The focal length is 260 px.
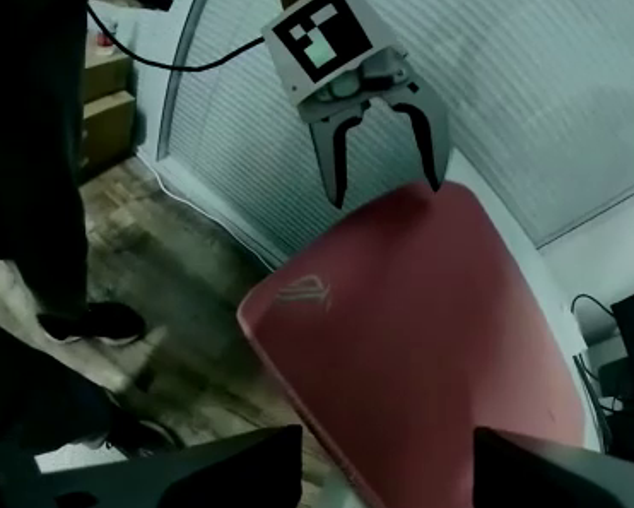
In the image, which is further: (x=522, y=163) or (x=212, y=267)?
(x=212, y=267)

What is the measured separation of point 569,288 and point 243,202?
1105 millimetres

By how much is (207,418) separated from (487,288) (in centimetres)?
82.0

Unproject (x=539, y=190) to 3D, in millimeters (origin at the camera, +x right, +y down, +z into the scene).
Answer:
(499, -176, 467)

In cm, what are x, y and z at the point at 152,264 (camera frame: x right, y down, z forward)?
(-55.9, 1.6, 86.1)

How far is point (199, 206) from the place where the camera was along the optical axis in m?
1.021

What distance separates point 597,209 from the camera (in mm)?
399

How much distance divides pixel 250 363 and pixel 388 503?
0.828 m

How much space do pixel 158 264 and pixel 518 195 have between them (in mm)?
1085

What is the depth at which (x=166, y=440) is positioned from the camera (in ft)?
1.913

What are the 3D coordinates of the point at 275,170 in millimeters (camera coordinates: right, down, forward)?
(-130, -258, 827)

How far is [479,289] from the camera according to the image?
8.69 inches

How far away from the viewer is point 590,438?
20.3cm

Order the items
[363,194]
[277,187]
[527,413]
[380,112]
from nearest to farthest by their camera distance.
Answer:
[527,413] → [380,112] → [363,194] → [277,187]

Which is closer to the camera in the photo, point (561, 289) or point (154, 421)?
point (561, 289)

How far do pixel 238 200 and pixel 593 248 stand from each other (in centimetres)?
112.4

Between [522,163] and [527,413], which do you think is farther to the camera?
[522,163]

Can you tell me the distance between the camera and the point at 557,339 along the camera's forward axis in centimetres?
31.2

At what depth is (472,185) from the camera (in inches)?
17.21

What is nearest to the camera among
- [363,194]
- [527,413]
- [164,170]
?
[527,413]

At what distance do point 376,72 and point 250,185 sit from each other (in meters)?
0.771

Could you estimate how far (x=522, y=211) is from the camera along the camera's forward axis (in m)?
0.510

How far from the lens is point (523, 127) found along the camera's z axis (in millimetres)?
428
